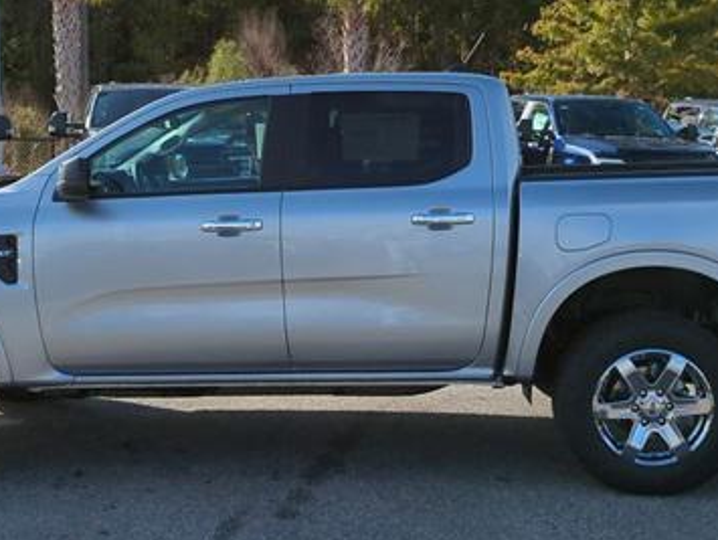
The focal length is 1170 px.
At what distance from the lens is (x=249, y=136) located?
5452mm

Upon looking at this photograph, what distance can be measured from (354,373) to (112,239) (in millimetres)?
1263

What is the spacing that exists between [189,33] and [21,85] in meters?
6.96

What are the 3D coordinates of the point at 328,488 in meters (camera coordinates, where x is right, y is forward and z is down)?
(-0.14, 5.52, 1.02)

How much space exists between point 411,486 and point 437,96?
6.06 ft

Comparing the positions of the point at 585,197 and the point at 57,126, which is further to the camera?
the point at 57,126

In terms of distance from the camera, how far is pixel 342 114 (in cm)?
548

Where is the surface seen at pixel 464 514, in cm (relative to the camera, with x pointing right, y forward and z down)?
(46, 518, 107)

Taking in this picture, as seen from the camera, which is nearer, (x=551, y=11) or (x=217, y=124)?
(x=217, y=124)

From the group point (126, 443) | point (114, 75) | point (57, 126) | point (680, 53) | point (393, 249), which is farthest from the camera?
point (114, 75)

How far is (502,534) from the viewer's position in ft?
16.2

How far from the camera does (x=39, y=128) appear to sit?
23.6 metres

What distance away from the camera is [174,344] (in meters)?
5.33

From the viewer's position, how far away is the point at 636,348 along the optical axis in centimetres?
528

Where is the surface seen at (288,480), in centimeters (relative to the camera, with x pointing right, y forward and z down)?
(-34, 563, 101)

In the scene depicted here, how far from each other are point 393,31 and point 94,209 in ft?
124

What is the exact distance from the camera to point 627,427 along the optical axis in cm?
536

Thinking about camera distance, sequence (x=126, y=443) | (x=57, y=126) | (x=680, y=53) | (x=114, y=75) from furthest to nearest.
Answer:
(x=114, y=75) → (x=680, y=53) → (x=57, y=126) → (x=126, y=443)

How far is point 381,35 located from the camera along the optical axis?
40.0 meters

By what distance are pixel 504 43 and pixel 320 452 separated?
39.7m

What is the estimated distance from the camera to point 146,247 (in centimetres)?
524

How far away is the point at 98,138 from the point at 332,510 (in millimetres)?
2013
